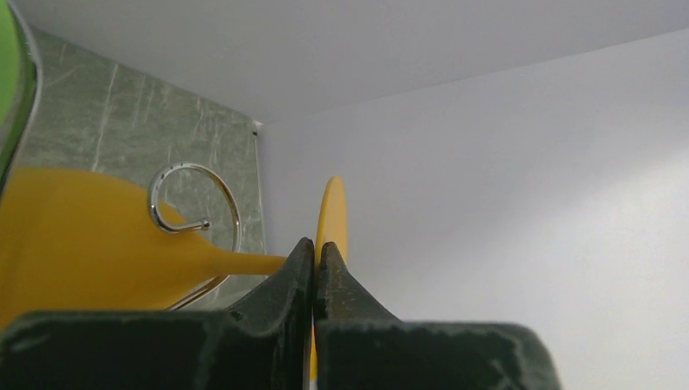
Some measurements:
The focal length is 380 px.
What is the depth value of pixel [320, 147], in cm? 81.1 centimeters.
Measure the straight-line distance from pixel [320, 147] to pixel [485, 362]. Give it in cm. 79.1 centimeters.
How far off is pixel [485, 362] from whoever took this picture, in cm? 3.2 centimeters.
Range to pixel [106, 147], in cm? 47.3 centimeters.
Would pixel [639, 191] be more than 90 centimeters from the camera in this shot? Nope.
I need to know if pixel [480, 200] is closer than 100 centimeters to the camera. Yep.
